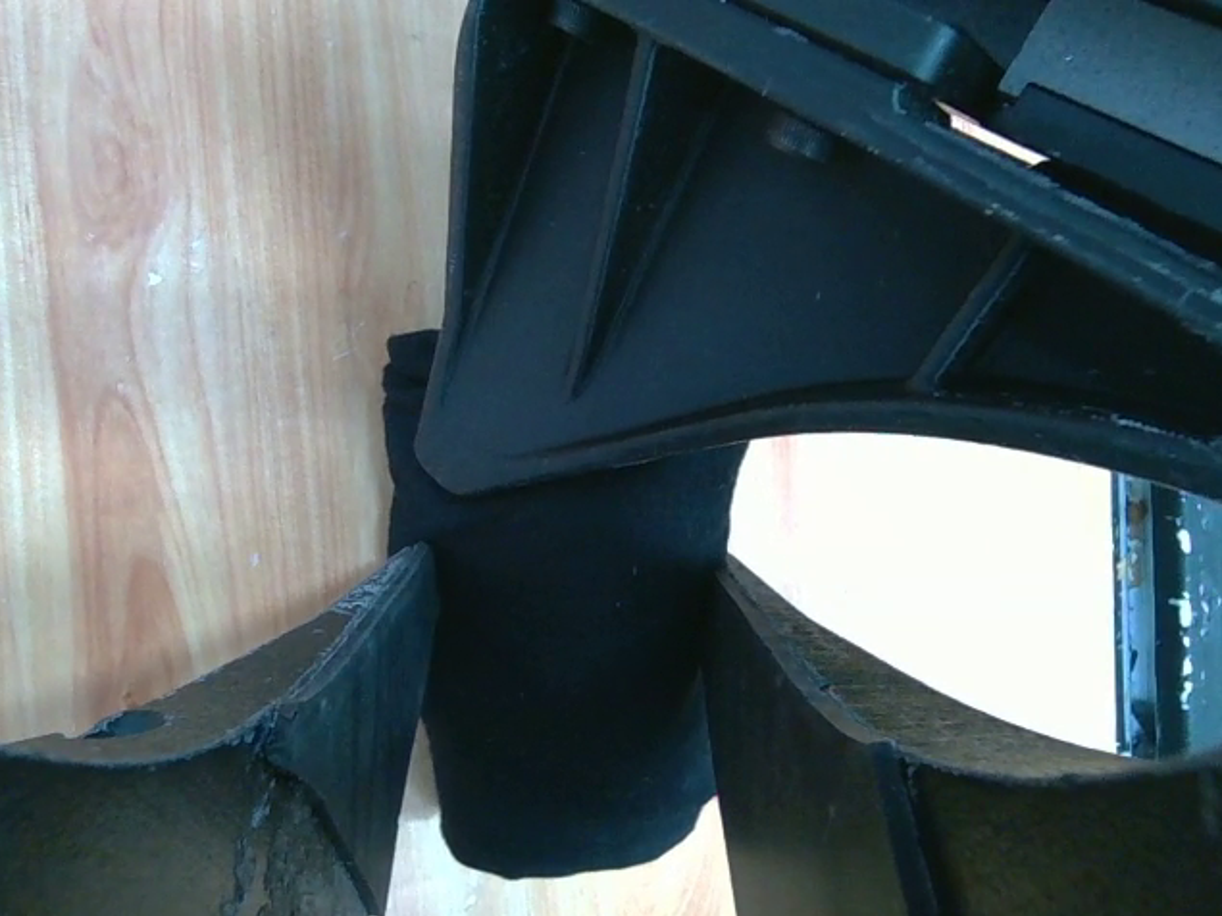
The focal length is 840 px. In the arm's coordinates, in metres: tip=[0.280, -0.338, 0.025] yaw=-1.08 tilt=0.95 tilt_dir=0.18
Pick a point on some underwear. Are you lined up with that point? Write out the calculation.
Underwear: pixel (566, 674)
Going straight down, the gripper lands at: (561, 567)
Gap right in the image ≈ -0.004 m
Gap up in the image ≈ -0.016 m
Image right, in the arm's axes = (cos(yaw), sin(yaw)) = (cos(-1.08), sin(-1.08)) = (0.471, -0.882)
Image up, in the arm's axes = (-sin(yaw), cos(yaw)) = (0.882, 0.471)
Move = gap right * image right + gap up * image up = -0.004 * (0.471, -0.882) + (-0.016) * (0.882, 0.471) = (-0.016, -0.004) m
Goal = tip + move = (0.280, -0.338) + (-0.016, -0.004) = (0.264, -0.342) m
Length of the move = sqrt((-0.016)^2 + (-0.004)^2) = 0.016 m
Lined up (within 0.02 m)? 0.016 < 0.02, so yes
